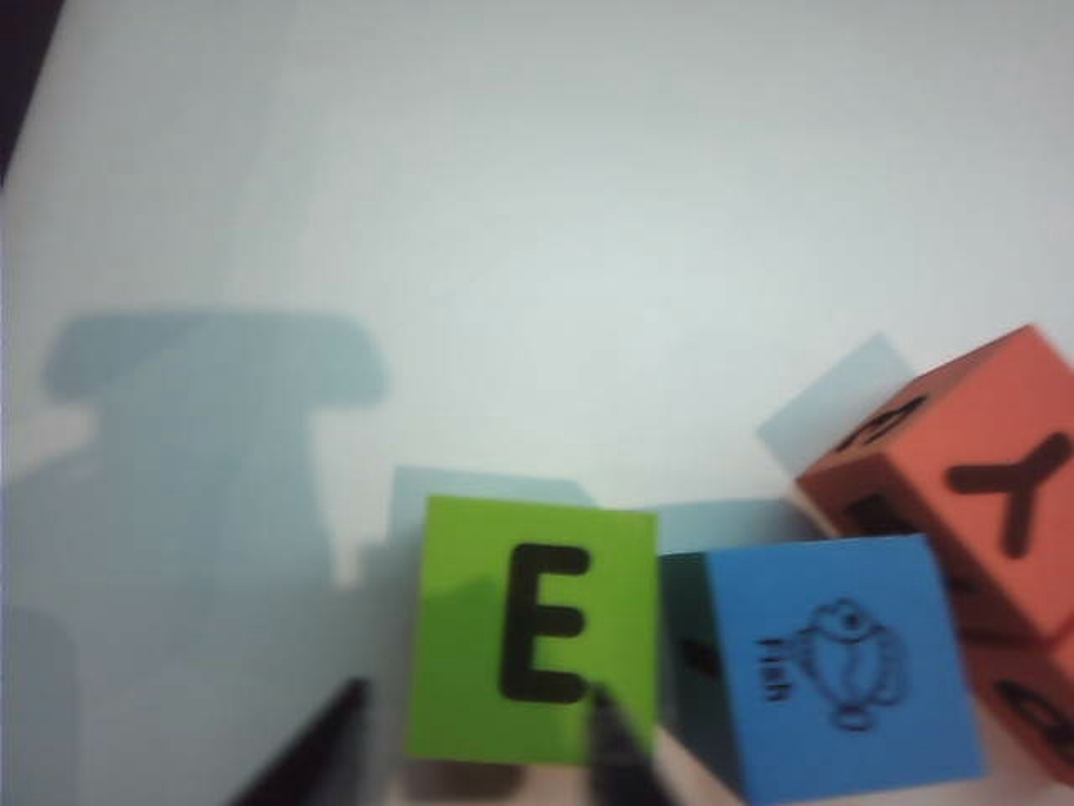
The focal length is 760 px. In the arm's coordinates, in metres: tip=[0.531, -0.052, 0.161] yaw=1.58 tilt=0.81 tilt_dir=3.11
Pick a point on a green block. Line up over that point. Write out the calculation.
Green block: pixel (573, 570)
Spot straight below the gripper: (489, 685)
Error right in the picture ≈ 0.016 m
Error up in the picture ≈ 0.023 m
Picture right, in the arm's axes = (cos(yaw), sin(yaw)) = (cos(1.58), sin(1.58)) = (-0.009, 1.000)
Picture up, in the arm's axes = (-sin(yaw), cos(yaw)) = (-1.000, -0.009)
Move = error right × picture right + error up × picture up = 0.016 × (-0.009, 1.000) + 0.023 × (-1.000, -0.009) = (-0.023, 0.016) m
Goal = tip + move = (0.531, -0.052) + (-0.023, 0.016) = (0.508, -0.036) m
Length of the move = √((-0.023)² + 0.016²) = 0.028 m
Lined up before the move (within 0.02 m)? 0.028 ≥ 0.02, so no
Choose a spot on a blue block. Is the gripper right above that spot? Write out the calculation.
Blue block: pixel (841, 692)
Spot straight below the gripper: (489, 685)
Error right in the picture ≈ 0.072 m
Error up in the picture ≈ 0.000 m
Picture right, in the arm's axes = (cos(yaw), sin(yaw)) = (cos(1.58), sin(1.58)) = (-0.009, 1.000)
Picture up, in the arm's axes = (-sin(yaw), cos(yaw)) = (-1.000, -0.009)
Move = error right × picture right + error up × picture up = 0.072 × (-0.009, 1.000) + 0.000 × (-1.000, -0.009) = (-0.001, 0.072) m
Goal = tip + move = (0.531, -0.052) + (-0.001, 0.072) = (0.530, 0.020) m
Length of the move = √((-0.001)² + 0.072²) = 0.072 m
Lined up (within 0.02 m)? 0.072 ≥ 0.02, so no
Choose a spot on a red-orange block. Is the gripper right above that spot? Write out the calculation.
Red-orange block: pixel (964, 460)
Spot straight below the gripper: (489, 685)
Error right in the picture ≈ 0.102 m
Error up in the picture ≈ 0.049 m
Picture right, in the arm's axes = (cos(yaw), sin(yaw)) = (cos(1.58), sin(1.58)) = (-0.009, 1.000)
Picture up, in the arm's axes = (-sin(yaw), cos(yaw)) = (-1.000, -0.009)
Move = error right × picture right + error up × picture up = 0.102 × (-0.009, 1.000) + 0.049 × (-1.000, -0.009) = (-0.050, 0.102) m
Goal = tip + move = (0.531, -0.052) + (-0.050, 0.102) = (0.481, 0.050) m
Length of the move = √((-0.050)² + 0.102²) = 0.114 m
Lined up (within 0.02 m)? 0.114 ≥ 0.02, so no
